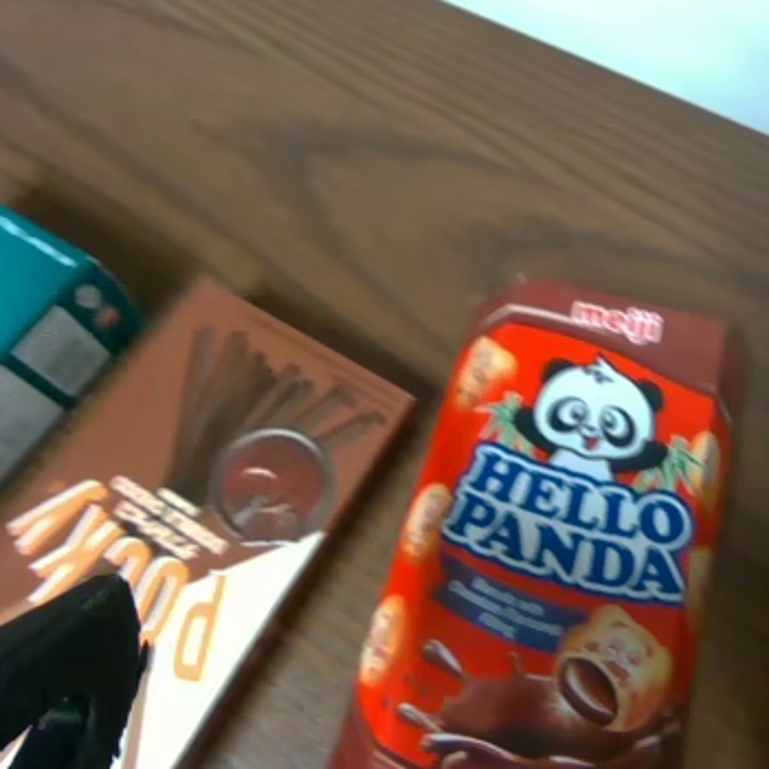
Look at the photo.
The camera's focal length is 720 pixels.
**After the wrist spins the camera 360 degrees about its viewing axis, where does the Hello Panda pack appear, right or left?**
right

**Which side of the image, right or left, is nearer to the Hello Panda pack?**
right

